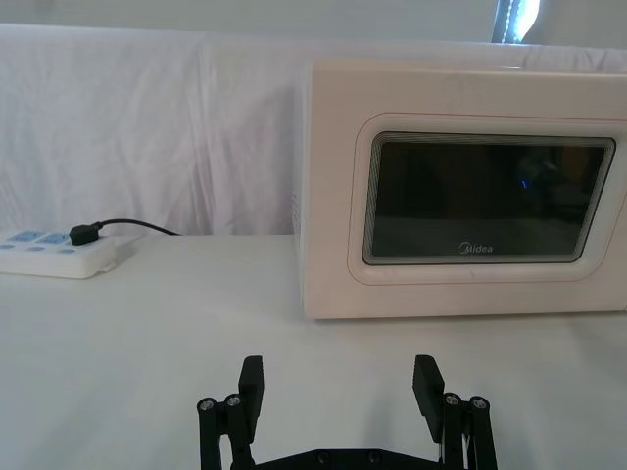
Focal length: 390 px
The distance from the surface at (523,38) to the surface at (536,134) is 0.65 m.
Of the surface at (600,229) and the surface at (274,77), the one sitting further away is the surface at (274,77).
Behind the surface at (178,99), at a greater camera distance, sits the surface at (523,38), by 0.23 m.
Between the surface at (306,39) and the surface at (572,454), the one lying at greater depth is the surface at (306,39).
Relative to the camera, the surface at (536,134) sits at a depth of 0.34 m.
